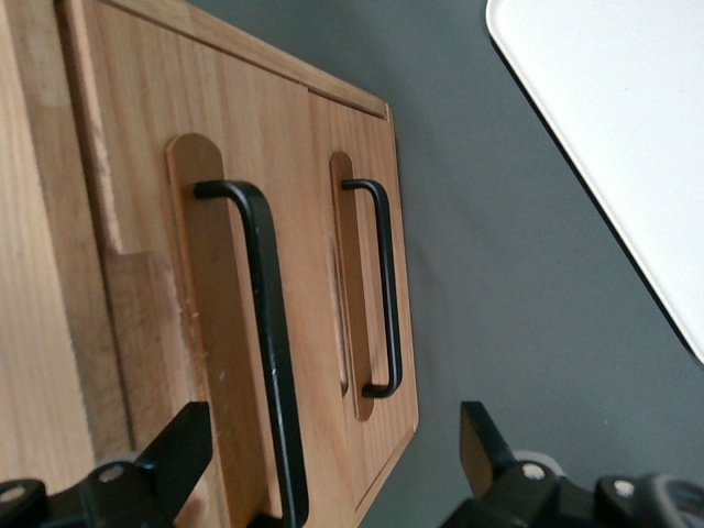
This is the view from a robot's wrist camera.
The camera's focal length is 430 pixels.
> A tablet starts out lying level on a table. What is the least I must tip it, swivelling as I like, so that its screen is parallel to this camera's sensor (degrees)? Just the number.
29
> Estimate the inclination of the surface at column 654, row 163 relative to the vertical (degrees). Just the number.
89
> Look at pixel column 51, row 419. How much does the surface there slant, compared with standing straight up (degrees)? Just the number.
85
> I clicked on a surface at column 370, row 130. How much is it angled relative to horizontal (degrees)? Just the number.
90
